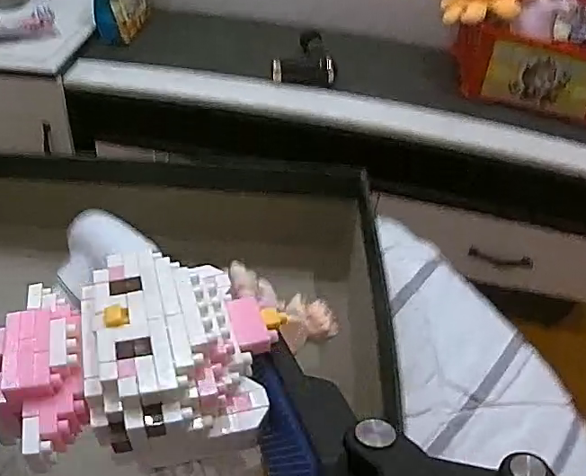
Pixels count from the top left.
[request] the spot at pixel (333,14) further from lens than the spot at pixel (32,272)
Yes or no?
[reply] yes
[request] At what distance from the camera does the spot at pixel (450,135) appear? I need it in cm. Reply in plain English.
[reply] It's roughly 97.9 cm from the lens.
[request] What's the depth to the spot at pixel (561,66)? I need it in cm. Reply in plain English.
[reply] 100.0 cm.
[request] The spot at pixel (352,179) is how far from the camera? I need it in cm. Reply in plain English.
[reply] Roughly 28.8 cm from the viewpoint.
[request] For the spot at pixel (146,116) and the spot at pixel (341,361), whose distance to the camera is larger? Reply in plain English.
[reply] The spot at pixel (146,116).
